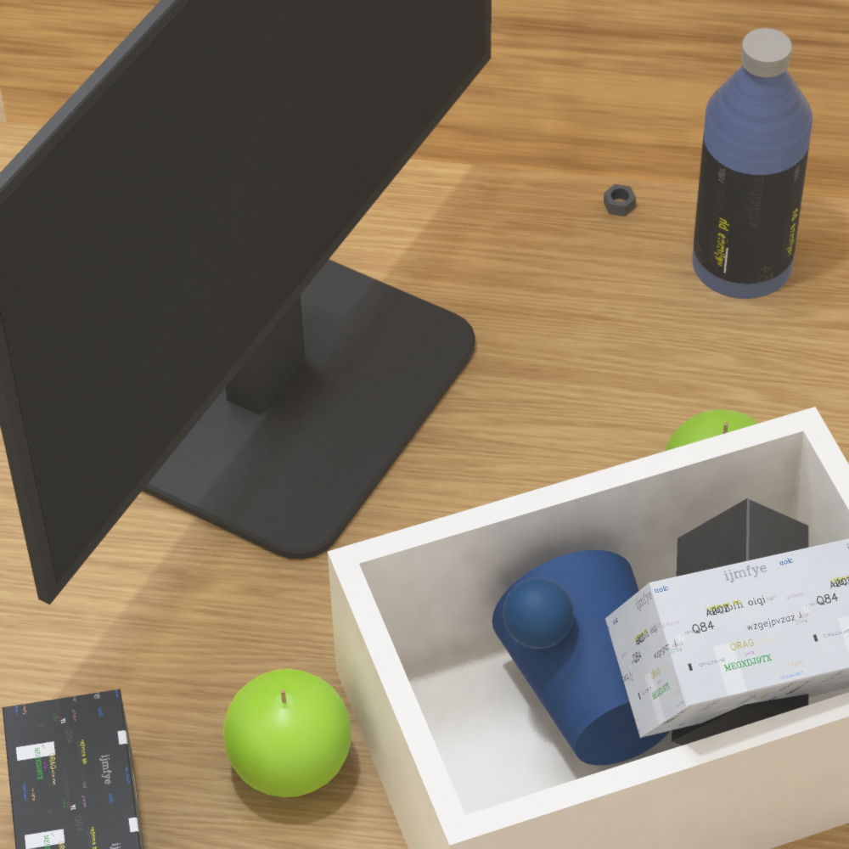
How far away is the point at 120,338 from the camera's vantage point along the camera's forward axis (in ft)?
4.859

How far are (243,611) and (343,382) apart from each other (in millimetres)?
181

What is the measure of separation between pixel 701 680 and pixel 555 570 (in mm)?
159

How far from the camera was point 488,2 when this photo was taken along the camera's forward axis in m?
1.766

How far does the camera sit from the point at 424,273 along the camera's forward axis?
1811 mm

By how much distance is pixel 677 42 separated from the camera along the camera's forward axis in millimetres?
1901

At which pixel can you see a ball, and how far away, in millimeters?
[538,613], 1499 millimeters

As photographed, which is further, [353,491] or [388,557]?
[353,491]

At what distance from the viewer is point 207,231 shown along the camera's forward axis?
60.06 inches

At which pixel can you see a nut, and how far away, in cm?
(621, 194), 184.8 cm

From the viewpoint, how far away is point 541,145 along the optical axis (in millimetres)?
1999

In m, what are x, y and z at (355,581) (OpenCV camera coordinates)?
(-0.038, 0.088, 1.508)

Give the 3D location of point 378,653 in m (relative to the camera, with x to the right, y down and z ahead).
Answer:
(-0.025, 0.125, 1.478)

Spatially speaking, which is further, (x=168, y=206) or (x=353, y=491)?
(x=353, y=491)

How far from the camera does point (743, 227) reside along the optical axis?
1.740 m

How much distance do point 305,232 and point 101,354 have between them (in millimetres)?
221

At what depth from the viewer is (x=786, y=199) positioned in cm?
172.7

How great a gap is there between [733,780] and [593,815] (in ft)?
0.272

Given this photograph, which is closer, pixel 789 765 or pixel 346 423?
pixel 789 765
